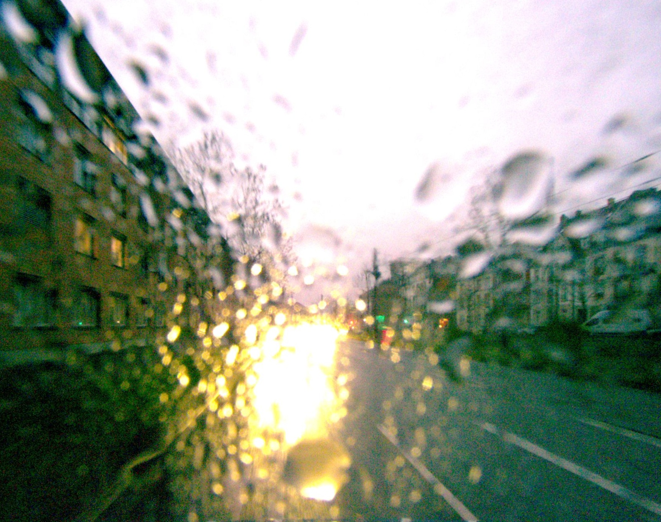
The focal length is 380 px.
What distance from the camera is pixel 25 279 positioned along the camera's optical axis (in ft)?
41.5

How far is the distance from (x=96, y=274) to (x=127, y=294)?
3.77 meters

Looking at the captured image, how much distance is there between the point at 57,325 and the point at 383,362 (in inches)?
571

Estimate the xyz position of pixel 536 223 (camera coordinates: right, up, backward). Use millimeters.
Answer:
(7560, 1242, -15898)

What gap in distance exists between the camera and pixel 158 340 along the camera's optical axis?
1027 inches

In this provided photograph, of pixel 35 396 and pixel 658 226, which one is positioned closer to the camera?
pixel 35 396

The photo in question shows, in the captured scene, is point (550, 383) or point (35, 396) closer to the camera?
point (35, 396)

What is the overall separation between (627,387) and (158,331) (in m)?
25.9

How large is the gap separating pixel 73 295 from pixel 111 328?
3429mm

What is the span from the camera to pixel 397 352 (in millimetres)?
21666

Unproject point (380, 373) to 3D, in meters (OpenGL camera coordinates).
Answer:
(1.69, -3.87, -12.90)

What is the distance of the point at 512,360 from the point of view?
46.7 feet

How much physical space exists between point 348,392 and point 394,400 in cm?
156

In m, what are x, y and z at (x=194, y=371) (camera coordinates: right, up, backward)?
(-4.54, -3.64, -11.71)

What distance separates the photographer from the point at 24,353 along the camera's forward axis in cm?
1201

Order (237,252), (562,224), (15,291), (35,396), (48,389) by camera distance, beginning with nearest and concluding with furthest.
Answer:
(35,396) < (48,389) < (15,291) < (237,252) < (562,224)

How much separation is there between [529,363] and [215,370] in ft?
34.4

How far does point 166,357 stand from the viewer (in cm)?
1630

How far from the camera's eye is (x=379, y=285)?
41578 mm

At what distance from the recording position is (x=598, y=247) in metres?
55.3

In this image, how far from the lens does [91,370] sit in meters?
11.4

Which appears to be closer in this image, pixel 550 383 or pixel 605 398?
pixel 605 398

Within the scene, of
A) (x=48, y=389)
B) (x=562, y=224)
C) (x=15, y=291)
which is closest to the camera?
(x=48, y=389)
